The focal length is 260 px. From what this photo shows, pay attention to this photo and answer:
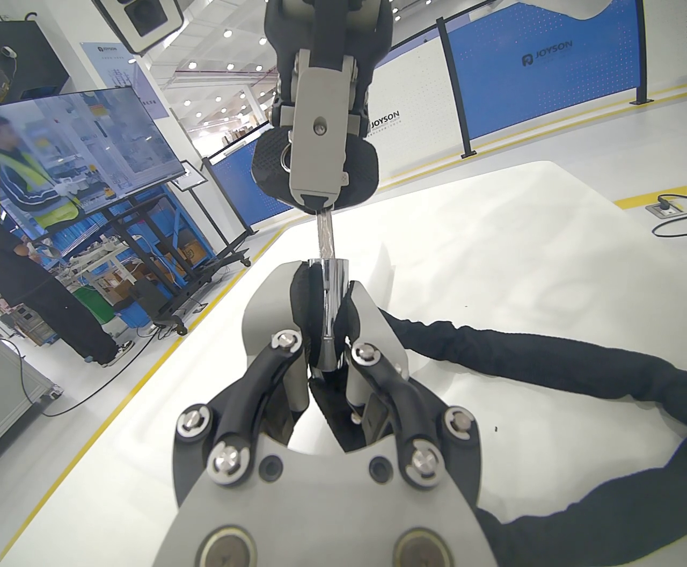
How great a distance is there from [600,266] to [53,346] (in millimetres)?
5459

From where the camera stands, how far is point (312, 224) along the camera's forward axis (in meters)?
0.665

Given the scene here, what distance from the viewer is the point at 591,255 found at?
0.783 ft

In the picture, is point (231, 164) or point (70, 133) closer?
point (70, 133)

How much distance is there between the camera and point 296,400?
89mm

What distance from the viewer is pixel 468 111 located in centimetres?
226.8

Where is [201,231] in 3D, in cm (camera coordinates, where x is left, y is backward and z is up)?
(155.3, -309.7, 68.5)

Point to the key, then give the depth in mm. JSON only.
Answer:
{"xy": [326, 235], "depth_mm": 116}

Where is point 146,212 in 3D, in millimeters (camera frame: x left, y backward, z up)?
(1525, -2093, 628)

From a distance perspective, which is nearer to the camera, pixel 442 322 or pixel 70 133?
pixel 442 322

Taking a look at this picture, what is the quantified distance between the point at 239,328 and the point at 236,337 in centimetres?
1.6

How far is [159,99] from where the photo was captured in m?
2.783

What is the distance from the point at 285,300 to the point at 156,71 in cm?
523.3

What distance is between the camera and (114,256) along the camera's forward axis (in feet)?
6.948

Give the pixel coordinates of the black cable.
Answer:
(509, 361)

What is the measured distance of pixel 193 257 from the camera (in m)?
2.936

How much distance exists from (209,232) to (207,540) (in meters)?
3.612

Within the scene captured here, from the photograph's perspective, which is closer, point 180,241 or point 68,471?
point 68,471

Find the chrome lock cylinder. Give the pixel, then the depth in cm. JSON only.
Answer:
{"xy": [330, 311], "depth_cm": 11.3}

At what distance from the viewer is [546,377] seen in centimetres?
16.3
